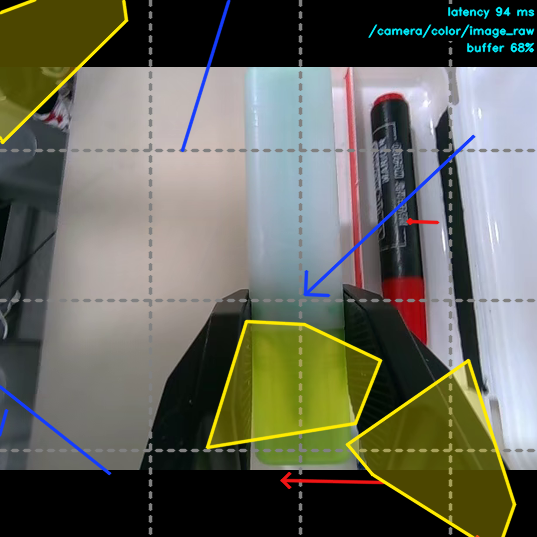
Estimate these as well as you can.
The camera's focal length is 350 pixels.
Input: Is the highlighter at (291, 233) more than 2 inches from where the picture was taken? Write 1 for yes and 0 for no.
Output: 1
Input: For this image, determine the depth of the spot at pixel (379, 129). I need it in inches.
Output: I'd estimate 6.6 inches.
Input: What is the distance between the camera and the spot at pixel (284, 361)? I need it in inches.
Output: The camera is 3.4 inches from the spot at pixel (284, 361).
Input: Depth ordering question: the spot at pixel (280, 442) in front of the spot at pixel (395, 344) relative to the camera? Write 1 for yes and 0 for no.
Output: 0
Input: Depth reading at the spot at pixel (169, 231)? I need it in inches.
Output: The camera is 6.7 inches from the spot at pixel (169, 231).
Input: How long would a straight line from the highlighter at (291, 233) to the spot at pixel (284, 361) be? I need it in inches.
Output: Roughly 1.3 inches in a straight line.
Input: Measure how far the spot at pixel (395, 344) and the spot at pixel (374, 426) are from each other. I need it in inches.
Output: Approximately 0.7 inches.
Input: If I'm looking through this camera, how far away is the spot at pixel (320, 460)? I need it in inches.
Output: I'd estimate 3.4 inches.
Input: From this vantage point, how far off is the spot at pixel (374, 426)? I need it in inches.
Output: About 2.6 inches from the camera.
